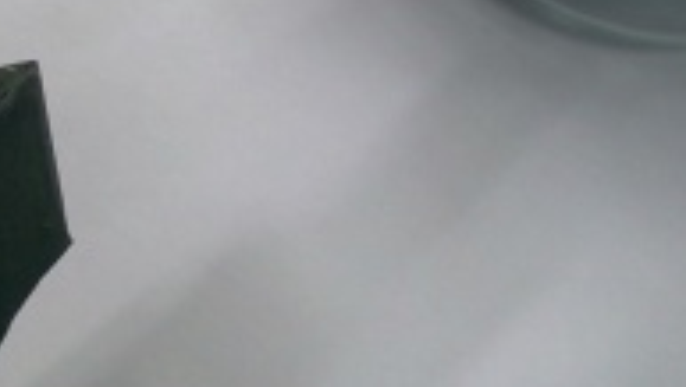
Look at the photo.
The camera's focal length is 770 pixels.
> What's the distance from my viewpoint to pixel (261, 90)? A rough figure will do.
about 0.16 m
> Which is at a greater distance from the camera, pixel (595, 97) or pixel (76, 257)?
pixel (595, 97)
> depth from camera for pixel (673, 356)
A rough figure will do.
about 0.15 m
